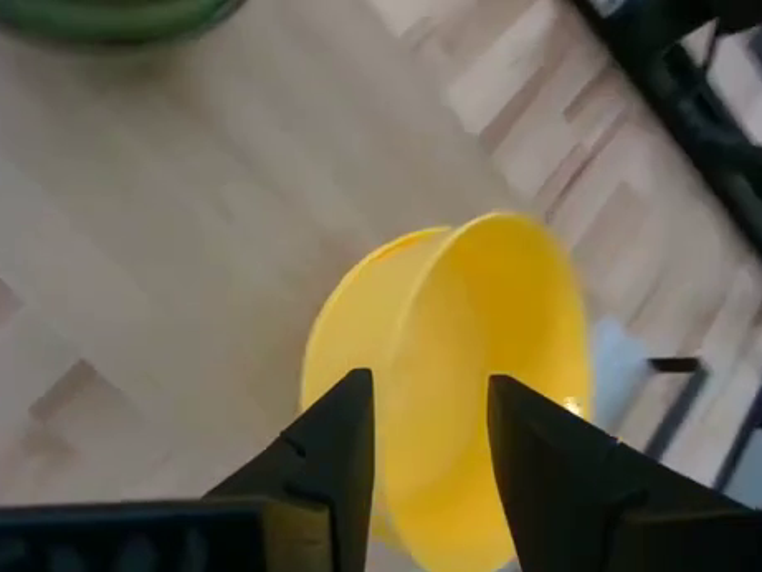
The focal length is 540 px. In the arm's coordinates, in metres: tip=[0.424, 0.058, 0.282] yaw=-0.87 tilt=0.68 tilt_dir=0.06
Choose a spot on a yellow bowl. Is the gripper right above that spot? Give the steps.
Yellow bowl: pixel (460, 389)
Where the gripper would land: (286, 397)
Error right in the image ≈ 0.070 m
Error up in the image ≈ 0.004 m
Image right, in the arm's axes = (cos(yaw), sin(yaw)) = (cos(-0.87), sin(-0.87)) = (0.645, -0.764)
Image up, in the arm's axes = (-sin(yaw), cos(yaw)) = (0.764, 0.645)
Move = error right × image right + error up × image up = 0.070 × (0.645, -0.764) + 0.004 × (0.764, 0.645) = (0.048, -0.051) m
Target = tip + move = (0.424, 0.058) + (0.048, -0.051) = (0.472, 0.007) m
Length of the move = √(0.048² + (-0.051)²) = 0.070 m
Lined up (within 0.02 m)? 0.070 ≥ 0.02, so no
